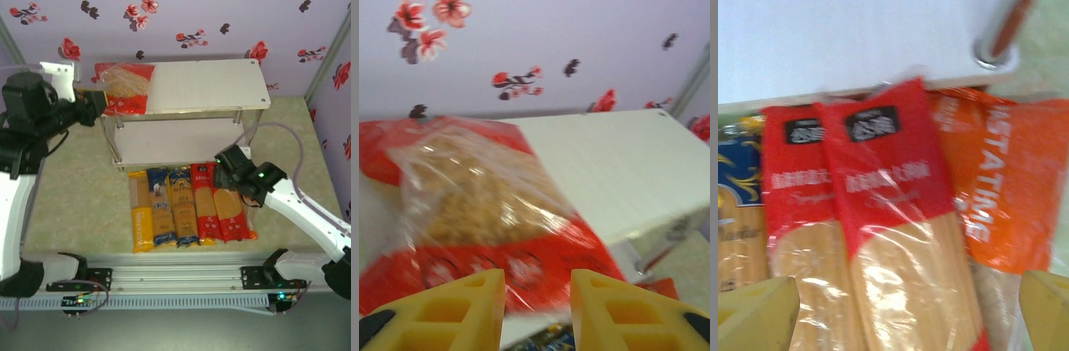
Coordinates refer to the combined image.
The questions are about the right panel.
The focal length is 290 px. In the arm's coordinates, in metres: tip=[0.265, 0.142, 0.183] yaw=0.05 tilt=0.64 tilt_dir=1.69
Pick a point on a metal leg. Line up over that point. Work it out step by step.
Metal leg: pixel (1007, 30)
Where the gripper would land: (916, 258)
Offset right in the picture ≈ 0.067 m
Offset up in the picture ≈ 0.149 m
Picture right, in the arm's axes = (cos(yaw), sin(yaw)) = (cos(0.05), sin(0.05)) = (0.999, 0.050)
Picture up, in the arm's axes = (-sin(yaw), cos(yaw)) = (-0.050, 0.999)
Move = offset right * picture right + offset up * picture up = 0.067 * (0.999, 0.050) + 0.149 * (-0.050, 0.999) = (0.059, 0.152) m
Goal = tip + move = (0.265, 0.142) + (0.059, 0.152) = (0.324, 0.294) m
Length of the move = sqrt(0.059^2 + 0.152^2) = 0.163 m
Lined up before moving (within 0.02 m)? 0.163 >= 0.02, so no
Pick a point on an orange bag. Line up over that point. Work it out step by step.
Orange bag: pixel (1019, 176)
Where the gripper would land: (916, 258)
Offset right in the picture ≈ 0.079 m
Offset up in the picture ≈ 0.058 m
Picture right, in the arm's axes = (cos(yaw), sin(yaw)) = (cos(0.05), sin(0.05)) = (0.999, 0.050)
Picture up, in the arm's axes = (-sin(yaw), cos(yaw)) = (-0.050, 0.999)
Move = offset right * picture right + offset up * picture up = 0.079 * (0.999, 0.050) + 0.058 * (-0.050, 0.999) = (0.076, 0.062) m
Goal = tip + move = (0.265, 0.142) + (0.076, 0.062) = (0.341, 0.204) m
Length of the move = sqrt(0.076^2 + 0.062^2) = 0.098 m
Lined up before moving (within 0.02 m)? 0.098 >= 0.02, so no
